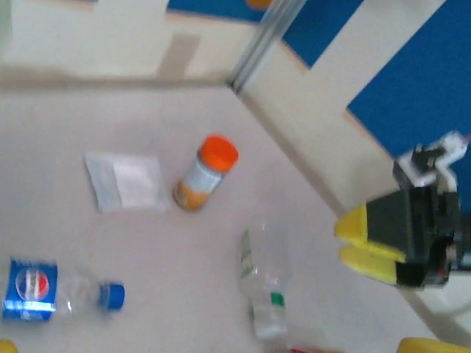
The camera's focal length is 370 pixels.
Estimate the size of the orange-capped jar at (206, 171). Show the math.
Actual size ≈ 11.8 cm
Endpoints: (182, 208), (228, 140)
Size in the image = sqrt((228 - 182)^2 + (208 - 140)^2) = 82 px
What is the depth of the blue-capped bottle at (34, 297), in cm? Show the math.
Actual size ≈ 5.4 cm
Endpoints: (33, 320), (37, 260)
Size in the image = sqrt((37 - 33)^2 + (320 - 260)^2) = 60 px
Depth = focal length * actual size / size in the image = 370 * 5.4 / 60 = 33.3 cm
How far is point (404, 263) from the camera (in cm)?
38.1
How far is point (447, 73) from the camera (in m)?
0.60
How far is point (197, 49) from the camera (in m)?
0.73
